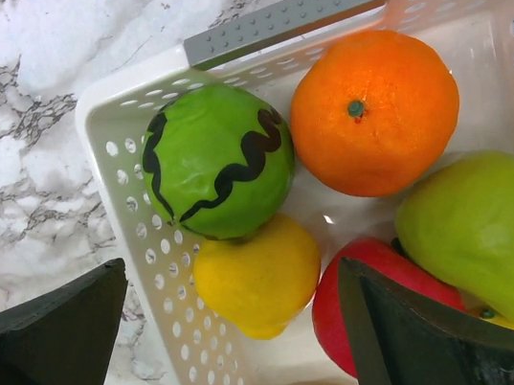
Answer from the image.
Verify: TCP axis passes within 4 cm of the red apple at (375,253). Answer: No
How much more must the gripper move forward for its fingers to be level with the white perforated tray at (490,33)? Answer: 114 mm ahead.
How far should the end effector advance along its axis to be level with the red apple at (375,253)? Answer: Close to 27 mm.
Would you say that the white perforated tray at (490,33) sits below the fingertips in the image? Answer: No.
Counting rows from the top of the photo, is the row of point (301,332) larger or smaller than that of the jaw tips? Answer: The row number is larger for point (301,332).
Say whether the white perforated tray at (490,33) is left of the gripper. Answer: No
